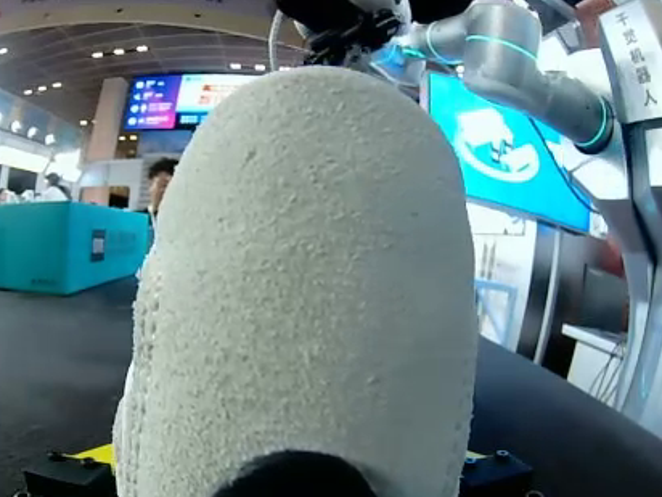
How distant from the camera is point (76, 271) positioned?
40.1cm

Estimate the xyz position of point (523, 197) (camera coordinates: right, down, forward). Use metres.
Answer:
(0.997, -0.304, 1.558)

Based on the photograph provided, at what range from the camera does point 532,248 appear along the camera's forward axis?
6.110 feet

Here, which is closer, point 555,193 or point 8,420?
point 8,420

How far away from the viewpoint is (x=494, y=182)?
5.113ft

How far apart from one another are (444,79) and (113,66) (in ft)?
22.579

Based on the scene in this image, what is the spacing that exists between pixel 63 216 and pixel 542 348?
7.152ft

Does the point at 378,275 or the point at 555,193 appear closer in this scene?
the point at 378,275

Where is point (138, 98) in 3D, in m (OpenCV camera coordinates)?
(-3.920, -3.452, 6.027)

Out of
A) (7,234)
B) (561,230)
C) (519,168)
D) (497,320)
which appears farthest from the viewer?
(497,320)

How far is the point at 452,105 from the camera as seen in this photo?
158.4 cm

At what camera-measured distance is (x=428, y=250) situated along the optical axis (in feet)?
0.190

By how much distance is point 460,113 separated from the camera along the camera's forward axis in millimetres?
1584

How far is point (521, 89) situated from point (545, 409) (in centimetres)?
42.9

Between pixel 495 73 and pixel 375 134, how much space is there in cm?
48.7

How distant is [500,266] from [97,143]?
7.034 m

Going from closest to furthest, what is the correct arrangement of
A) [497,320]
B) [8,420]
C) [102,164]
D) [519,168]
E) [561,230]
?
[8,420] → [519,168] → [561,230] → [497,320] → [102,164]

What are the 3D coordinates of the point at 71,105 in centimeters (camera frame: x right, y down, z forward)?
(-505.9, -329.0, 506.2)

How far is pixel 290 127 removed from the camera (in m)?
0.058

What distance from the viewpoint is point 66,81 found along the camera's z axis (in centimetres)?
479.2

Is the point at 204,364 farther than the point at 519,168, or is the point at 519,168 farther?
the point at 519,168

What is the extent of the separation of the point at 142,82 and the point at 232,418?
8.089m

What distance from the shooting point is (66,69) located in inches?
183.91
